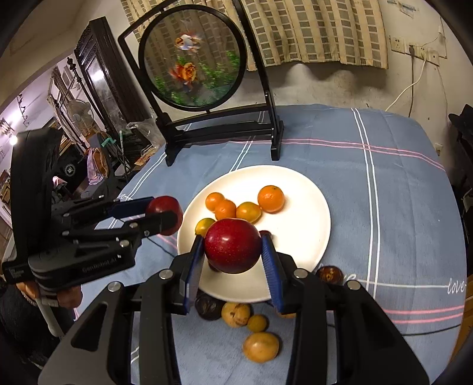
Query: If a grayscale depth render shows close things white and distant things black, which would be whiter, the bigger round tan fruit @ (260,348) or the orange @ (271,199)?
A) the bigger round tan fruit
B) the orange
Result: A) the bigger round tan fruit
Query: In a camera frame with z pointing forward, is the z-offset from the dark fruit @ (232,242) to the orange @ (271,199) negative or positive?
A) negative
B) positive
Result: B) positive
